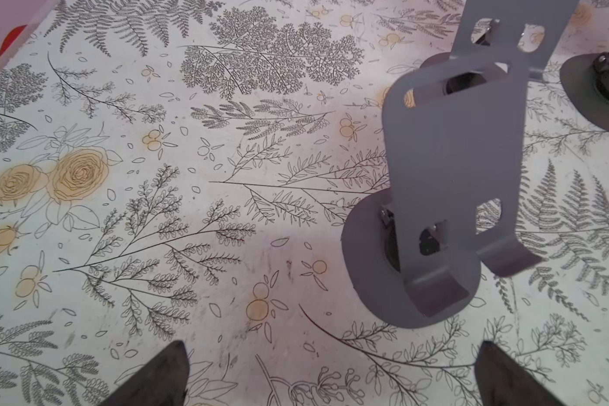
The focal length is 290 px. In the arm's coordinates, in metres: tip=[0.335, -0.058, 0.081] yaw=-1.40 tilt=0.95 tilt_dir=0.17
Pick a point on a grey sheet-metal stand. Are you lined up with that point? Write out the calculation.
Grey sheet-metal stand: pixel (416, 249)
Going straight down, the gripper lands at: (330, 358)
Error right in the image: about 0.035 m
Error up in the image: about 0.036 m
Image right, in the arm's axes = (cos(yaw), sin(yaw)) = (cos(-1.40), sin(-1.40)) = (0.170, -0.985)
Image up, in the arm's axes = (-sin(yaw), cos(yaw)) = (0.985, 0.170)
Move = error right * image right + error up * image up = 0.035 * (0.170, -0.985) + 0.036 * (0.985, 0.170) = (0.041, -0.028) m
Goal = tip + move = (0.335, -0.058) + (0.041, -0.028) = (0.376, -0.086) m
Distance to move = sqrt(0.041^2 + (-0.028)^2) = 0.050 m
Lined up (within 0.02 m)? 0.050 >= 0.02, so no
